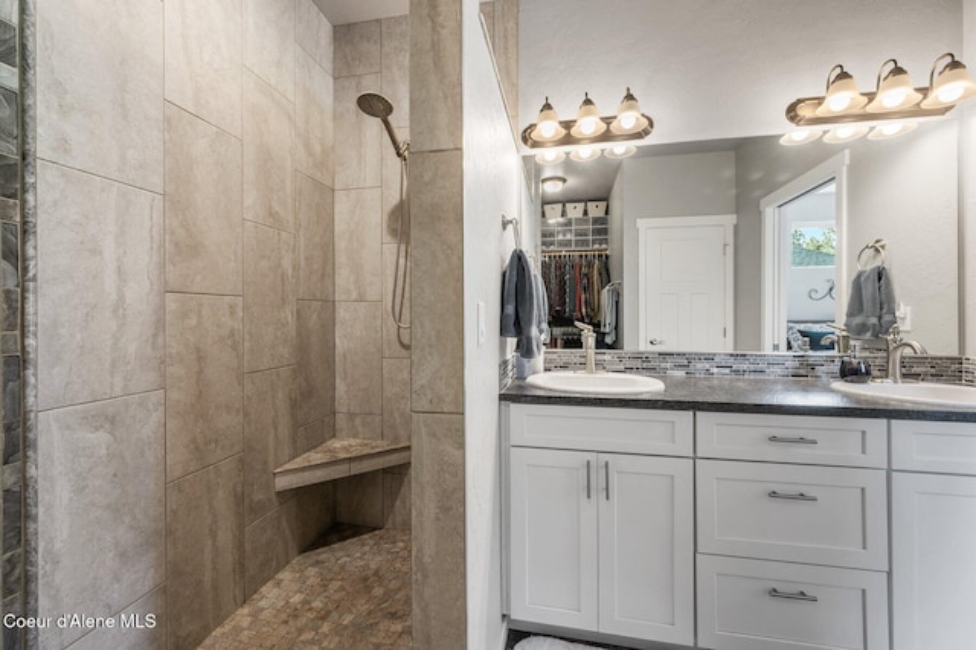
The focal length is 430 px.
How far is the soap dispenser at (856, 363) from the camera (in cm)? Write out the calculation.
Edge pixels: (855, 342), (855, 382)
Physical size: about 16.6 cm
Size in pixels = 382 - 342 = 40 px
Distance = focal length * physical size / size in pixels = 430 * 16.6 / 40 = 178.5 cm
